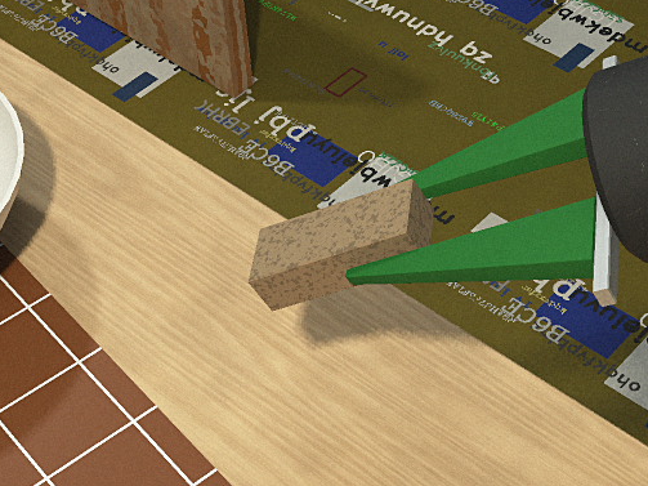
From the viewpoint of this photo, the box at (338, 244) is 534 mm away.
Taking point (174, 205) as the reference, point (387, 174) is farther away by 874 mm.
The camera sees point (454, 244) at a depth of 508 mm.
Point (524, 286) and the box at (338, 244) are 972 mm apart.
The depth of point (524, 286) is 1481 mm.
The z-distance from the camera to point (182, 215) is 733 mm.
The camera sees point (450, 196) at a depth of 1582 mm.
The distance between the lens and point (293, 284) is 547 mm.
